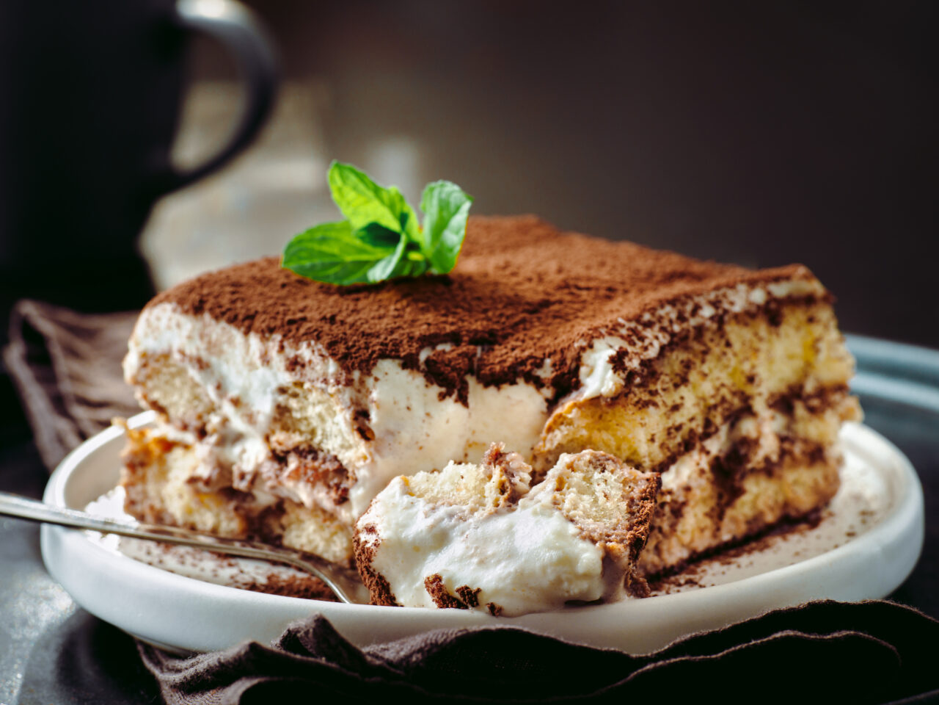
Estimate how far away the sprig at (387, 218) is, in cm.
57.3
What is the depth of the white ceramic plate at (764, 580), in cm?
56.0
